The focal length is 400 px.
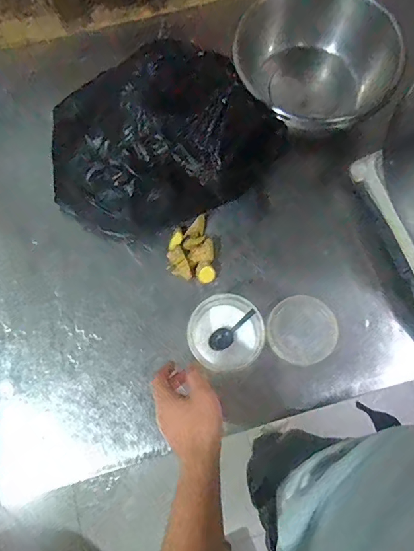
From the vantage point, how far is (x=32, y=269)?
681mm

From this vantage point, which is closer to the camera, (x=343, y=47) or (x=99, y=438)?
(x=99, y=438)

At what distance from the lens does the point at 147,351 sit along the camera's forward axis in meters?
0.653

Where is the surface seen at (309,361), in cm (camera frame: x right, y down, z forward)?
(16.4, 13.8, 64.3)

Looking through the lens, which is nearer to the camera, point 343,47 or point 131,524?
point 343,47

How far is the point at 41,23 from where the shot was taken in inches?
30.40

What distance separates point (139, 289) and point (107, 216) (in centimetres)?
13.2

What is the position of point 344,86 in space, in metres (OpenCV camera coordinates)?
(0.258, -0.353, 0.753)

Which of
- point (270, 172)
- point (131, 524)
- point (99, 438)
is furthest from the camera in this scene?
point (131, 524)

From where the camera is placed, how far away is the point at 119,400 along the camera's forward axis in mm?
631

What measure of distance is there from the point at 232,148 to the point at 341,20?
308 millimetres

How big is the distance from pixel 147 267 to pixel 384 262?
40.1 centimetres

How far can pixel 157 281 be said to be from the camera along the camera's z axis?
677 mm

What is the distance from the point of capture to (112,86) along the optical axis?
628mm

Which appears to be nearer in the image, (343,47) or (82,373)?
(82,373)

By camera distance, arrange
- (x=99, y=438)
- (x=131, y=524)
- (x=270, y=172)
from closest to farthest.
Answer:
(x=99, y=438) → (x=270, y=172) → (x=131, y=524)

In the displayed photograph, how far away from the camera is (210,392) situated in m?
0.500

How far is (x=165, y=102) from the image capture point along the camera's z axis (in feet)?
2.173

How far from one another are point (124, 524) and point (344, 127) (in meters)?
1.351

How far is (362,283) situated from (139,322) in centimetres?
38.0

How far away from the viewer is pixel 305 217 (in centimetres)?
69.0

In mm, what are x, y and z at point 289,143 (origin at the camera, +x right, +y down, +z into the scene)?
(133, -213, 649)

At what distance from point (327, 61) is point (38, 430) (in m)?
0.819
